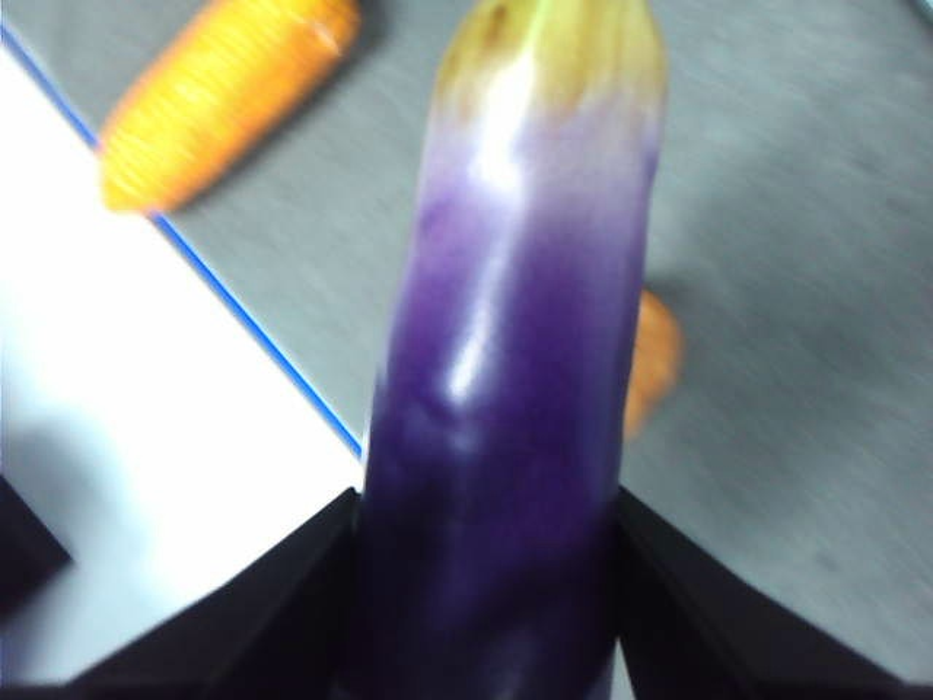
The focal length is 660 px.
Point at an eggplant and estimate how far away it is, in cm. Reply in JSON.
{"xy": [484, 598], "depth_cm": 8.6}
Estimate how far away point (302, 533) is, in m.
0.101
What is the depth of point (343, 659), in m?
0.104
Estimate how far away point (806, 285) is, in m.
0.297
